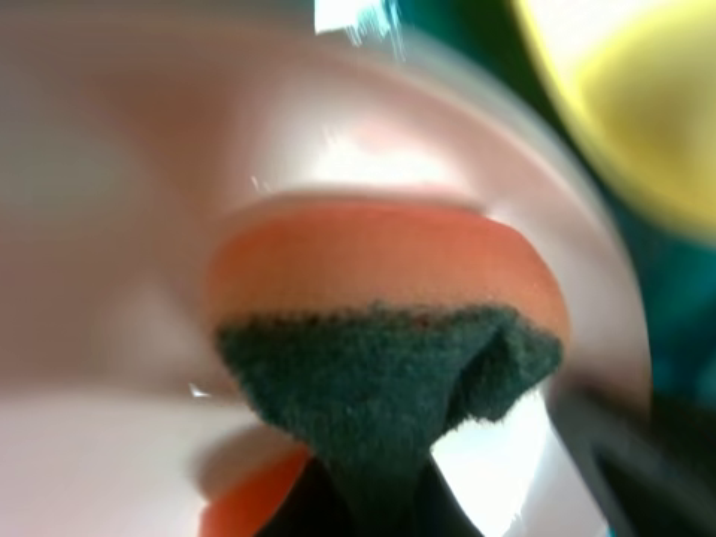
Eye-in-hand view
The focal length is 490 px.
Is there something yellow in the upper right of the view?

Yes, there's a yellow item in the upper right corner.

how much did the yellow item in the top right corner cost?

can't tell from the photo

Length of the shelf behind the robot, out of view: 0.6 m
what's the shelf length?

0.6 m

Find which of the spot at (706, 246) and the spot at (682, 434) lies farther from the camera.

The spot at (706, 246).

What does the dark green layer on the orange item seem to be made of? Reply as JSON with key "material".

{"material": "abrasive scouring fiber"}

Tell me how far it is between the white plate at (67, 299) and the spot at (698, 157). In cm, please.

12.2cm.

